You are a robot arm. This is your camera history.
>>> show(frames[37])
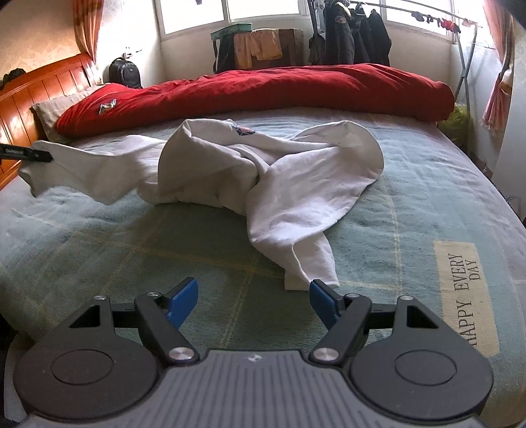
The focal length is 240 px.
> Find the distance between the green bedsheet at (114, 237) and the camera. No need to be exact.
0.31 meters
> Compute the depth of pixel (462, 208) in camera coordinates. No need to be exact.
0.29 meters
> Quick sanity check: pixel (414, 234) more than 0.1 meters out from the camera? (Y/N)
Y
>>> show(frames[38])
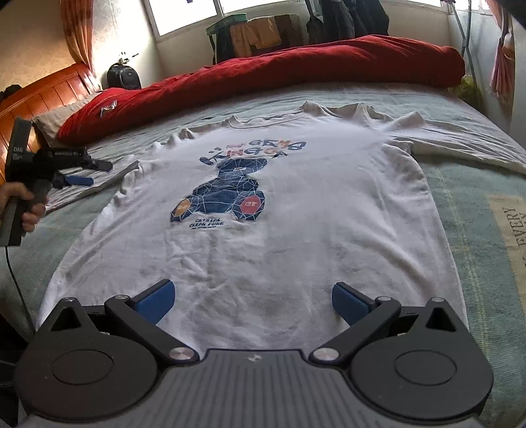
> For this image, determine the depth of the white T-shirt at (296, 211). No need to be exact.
0.22 meters
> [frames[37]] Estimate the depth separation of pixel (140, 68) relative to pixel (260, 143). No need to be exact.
1.55 meters
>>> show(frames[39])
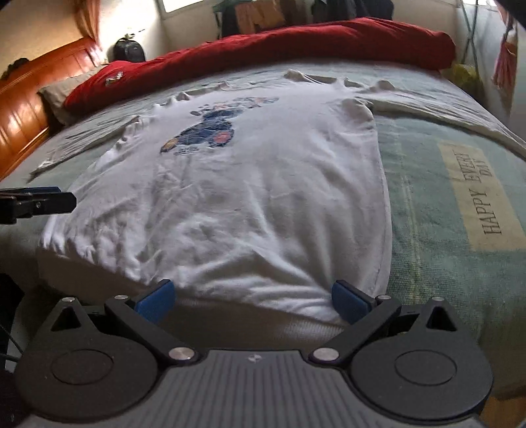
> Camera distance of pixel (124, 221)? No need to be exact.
0.21 meters
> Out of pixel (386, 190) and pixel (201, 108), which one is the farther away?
Pixel (201, 108)
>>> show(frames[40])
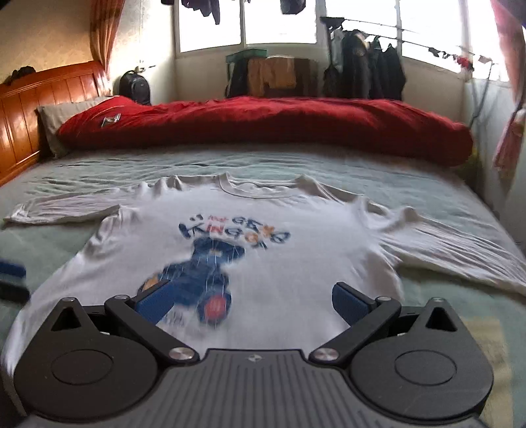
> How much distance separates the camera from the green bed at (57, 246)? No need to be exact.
0.31 meters
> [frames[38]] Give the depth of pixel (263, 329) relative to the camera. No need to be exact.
0.15 meters
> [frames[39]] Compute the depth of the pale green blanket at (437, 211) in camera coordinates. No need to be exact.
0.16 meters
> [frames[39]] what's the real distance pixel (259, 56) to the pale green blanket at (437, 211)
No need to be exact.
0.75 meters
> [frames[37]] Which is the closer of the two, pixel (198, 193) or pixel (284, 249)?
Pixel (284, 249)
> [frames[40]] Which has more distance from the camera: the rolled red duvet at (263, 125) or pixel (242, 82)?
Pixel (242, 82)
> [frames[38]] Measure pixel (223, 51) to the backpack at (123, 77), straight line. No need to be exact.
0.85 meters
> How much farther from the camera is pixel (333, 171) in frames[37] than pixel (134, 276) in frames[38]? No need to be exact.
0.14 meters
